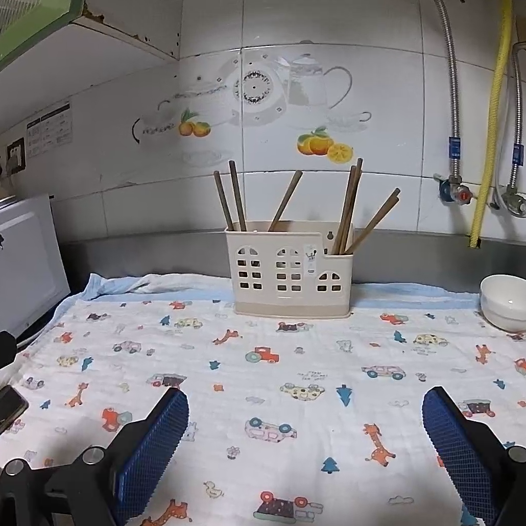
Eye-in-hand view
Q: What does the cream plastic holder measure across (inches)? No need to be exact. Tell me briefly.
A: The cream plastic holder has a width of 7 in.
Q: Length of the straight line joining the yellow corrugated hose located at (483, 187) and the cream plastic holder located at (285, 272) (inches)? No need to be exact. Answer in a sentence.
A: Measured point to point, the yellow corrugated hose located at (483, 187) and the cream plastic holder located at (285, 272) are 16 in apart.
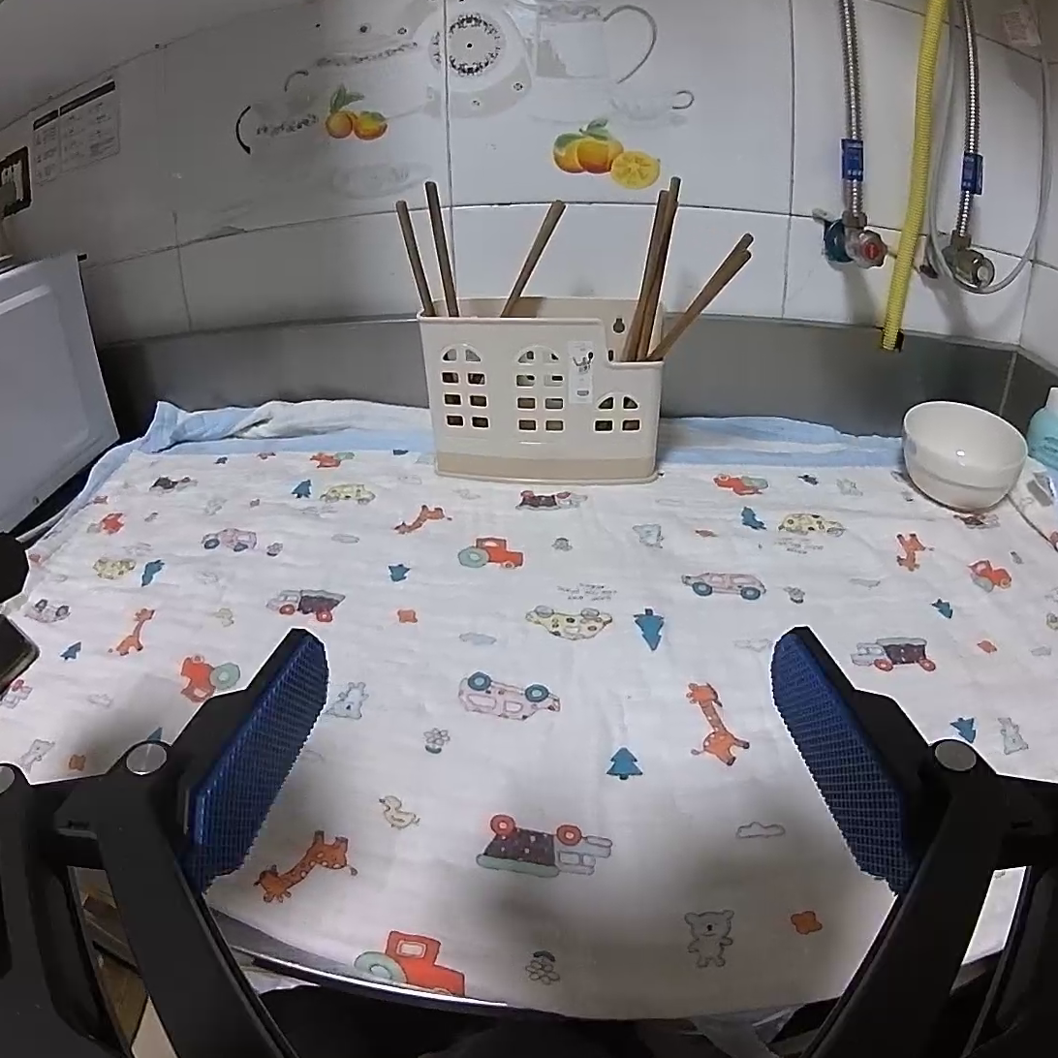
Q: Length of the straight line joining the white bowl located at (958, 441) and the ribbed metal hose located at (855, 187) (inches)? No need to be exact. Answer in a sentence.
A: Measured point to point, the white bowl located at (958, 441) and the ribbed metal hose located at (855, 187) are 10 in apart.
